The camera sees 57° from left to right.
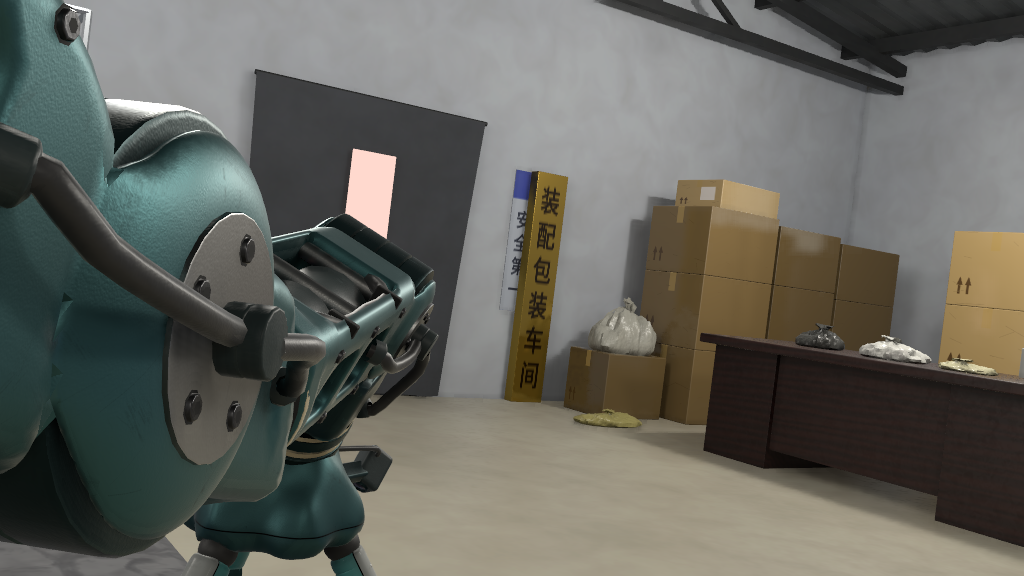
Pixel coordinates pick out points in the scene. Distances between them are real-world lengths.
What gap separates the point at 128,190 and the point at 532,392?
7617mm

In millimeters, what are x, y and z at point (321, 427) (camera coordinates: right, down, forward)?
(-94, 69, 467)

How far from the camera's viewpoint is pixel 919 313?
924.3 cm

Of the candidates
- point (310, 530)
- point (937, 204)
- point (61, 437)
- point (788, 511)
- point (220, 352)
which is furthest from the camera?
point (937, 204)

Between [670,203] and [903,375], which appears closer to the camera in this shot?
[903,375]

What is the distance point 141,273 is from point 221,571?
372 mm

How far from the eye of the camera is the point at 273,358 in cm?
19.3

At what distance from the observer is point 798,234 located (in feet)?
26.457

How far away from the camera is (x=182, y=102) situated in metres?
6.142

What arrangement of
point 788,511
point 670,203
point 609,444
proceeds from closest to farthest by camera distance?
point 788,511 → point 609,444 → point 670,203

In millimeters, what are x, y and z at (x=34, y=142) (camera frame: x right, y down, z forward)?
(-65, -20, 129)

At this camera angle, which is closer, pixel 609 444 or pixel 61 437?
pixel 61 437

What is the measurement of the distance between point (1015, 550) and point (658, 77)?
16.812ft

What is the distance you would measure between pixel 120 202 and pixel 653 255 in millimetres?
7938

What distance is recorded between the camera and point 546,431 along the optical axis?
6.304 m

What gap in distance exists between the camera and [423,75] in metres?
7.092

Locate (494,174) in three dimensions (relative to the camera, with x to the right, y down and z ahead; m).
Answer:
(-0.139, -0.902, 7.505)

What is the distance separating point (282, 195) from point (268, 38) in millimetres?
1068

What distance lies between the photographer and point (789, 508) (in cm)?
477.2

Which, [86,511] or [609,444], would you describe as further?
[609,444]

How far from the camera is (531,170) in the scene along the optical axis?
25.259ft

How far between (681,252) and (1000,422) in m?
3.348

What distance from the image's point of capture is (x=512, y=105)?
7.551m
